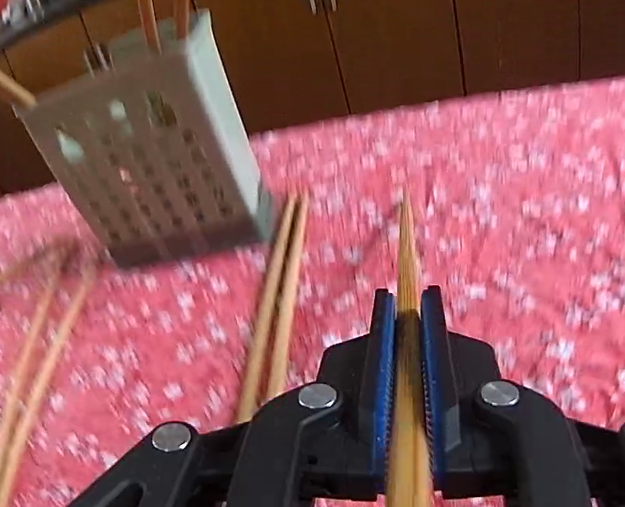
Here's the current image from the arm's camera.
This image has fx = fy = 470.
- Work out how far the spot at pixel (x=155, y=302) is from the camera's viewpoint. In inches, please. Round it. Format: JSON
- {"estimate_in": 12}
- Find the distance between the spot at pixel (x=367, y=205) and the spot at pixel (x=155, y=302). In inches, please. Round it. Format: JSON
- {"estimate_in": 6}
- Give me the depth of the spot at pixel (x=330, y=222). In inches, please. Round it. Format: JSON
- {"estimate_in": 12}
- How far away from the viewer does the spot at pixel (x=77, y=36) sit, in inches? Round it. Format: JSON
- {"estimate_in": 50}
